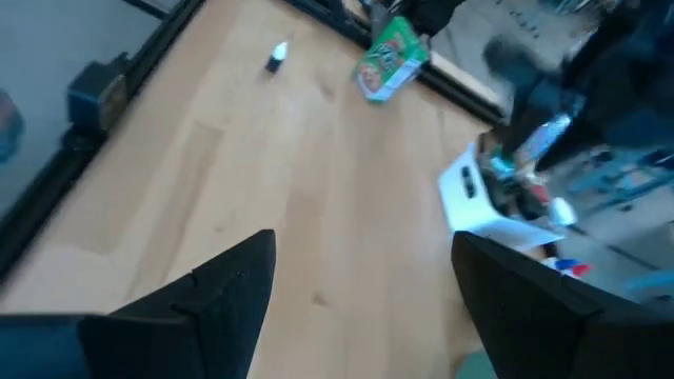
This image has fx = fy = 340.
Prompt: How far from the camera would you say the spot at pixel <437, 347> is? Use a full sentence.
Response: The range from the camera to the spot at pixel <437, 347> is 41 cm.

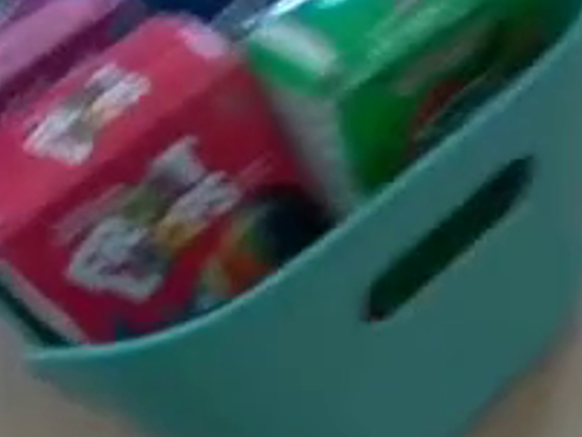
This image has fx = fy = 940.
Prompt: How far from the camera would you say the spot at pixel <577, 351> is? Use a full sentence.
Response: The range from the camera to the spot at pixel <577, 351> is 30 cm.

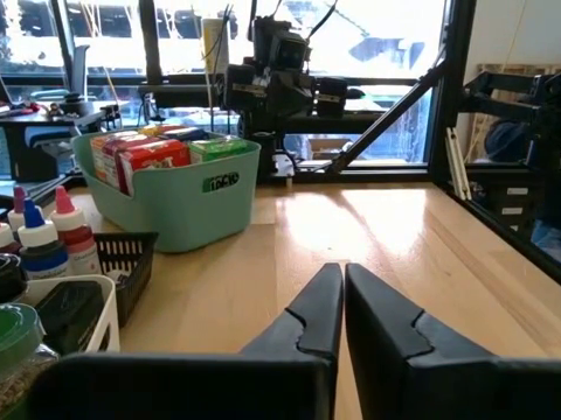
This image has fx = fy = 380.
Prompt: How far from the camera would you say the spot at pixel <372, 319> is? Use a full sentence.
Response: The range from the camera to the spot at pixel <372, 319> is 7 cm.

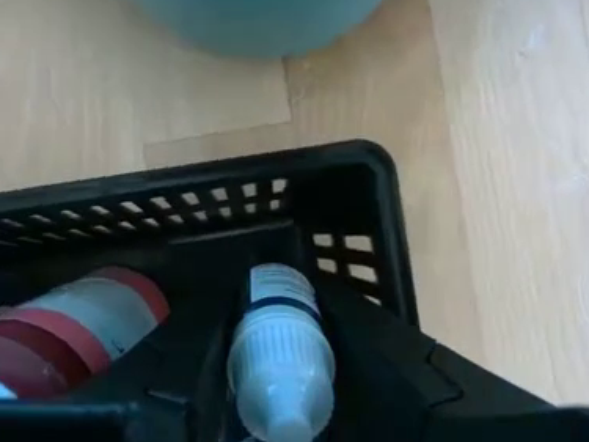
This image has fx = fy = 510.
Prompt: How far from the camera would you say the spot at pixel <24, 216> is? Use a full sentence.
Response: The range from the camera to the spot at pixel <24, 216> is 10 cm.

